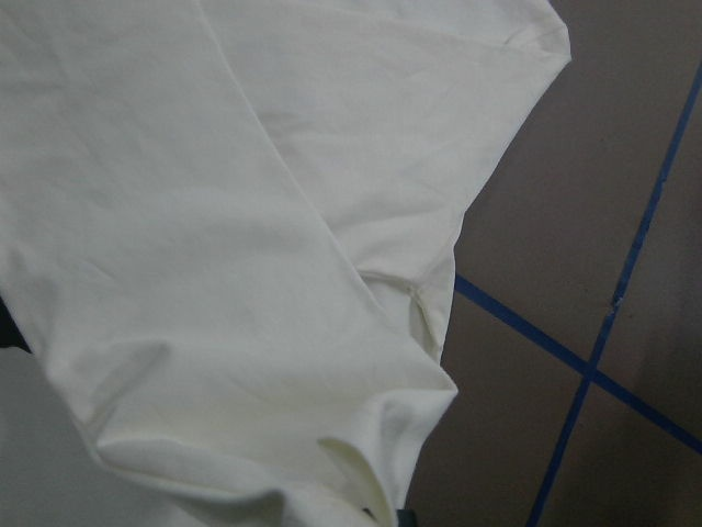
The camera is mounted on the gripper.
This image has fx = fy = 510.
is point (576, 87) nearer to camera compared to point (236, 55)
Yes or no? no
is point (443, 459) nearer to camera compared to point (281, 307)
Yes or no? no
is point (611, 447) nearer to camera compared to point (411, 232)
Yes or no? no
